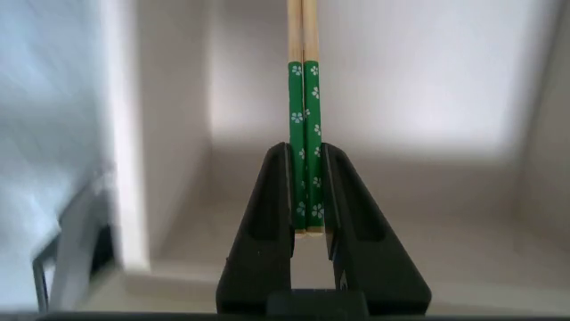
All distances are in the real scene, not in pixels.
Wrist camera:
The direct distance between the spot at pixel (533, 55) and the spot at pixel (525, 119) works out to 6 cm.
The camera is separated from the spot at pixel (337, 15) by 26 cm.
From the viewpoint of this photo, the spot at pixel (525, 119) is 27 cm away.
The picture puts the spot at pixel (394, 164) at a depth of 30 cm.
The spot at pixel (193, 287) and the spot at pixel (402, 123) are 23 cm apart.
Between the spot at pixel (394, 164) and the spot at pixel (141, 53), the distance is 25 cm.
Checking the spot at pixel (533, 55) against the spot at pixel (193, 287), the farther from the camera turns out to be the spot at pixel (533, 55).
